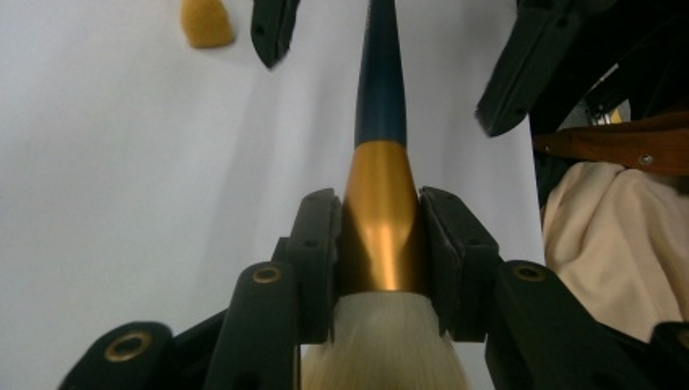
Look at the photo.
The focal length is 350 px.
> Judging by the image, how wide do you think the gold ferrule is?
1.9 cm
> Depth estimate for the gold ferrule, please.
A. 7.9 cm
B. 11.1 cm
A. 7.9 cm
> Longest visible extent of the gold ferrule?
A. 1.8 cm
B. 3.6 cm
B. 3.6 cm
